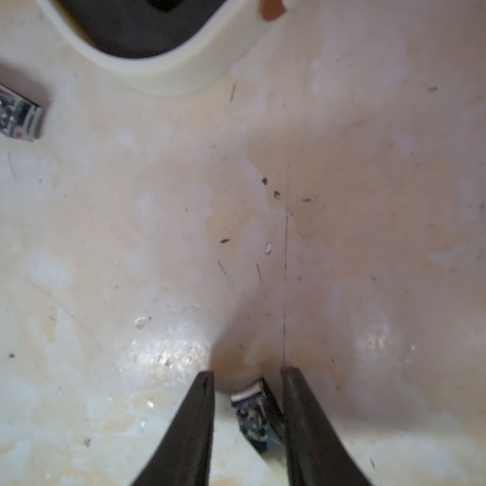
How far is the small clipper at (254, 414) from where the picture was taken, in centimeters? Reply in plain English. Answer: The z-distance from the camera to the small clipper at (254, 414) is 9.7 cm.
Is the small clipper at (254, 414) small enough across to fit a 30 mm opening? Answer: yes
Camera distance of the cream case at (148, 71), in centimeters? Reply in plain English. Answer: Measured from the camera, the cream case at (148, 71) is 7.0 cm away.
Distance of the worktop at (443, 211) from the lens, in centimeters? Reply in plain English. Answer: The distance from the camera to the worktop at (443, 211) is 8.5 cm.
